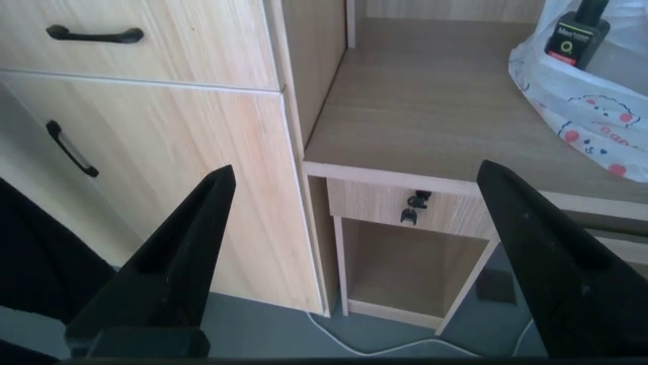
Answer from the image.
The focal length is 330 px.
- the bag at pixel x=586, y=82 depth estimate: 406 millimetres
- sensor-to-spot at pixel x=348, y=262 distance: 799 millimetres
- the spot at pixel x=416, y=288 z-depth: 927 millimetres
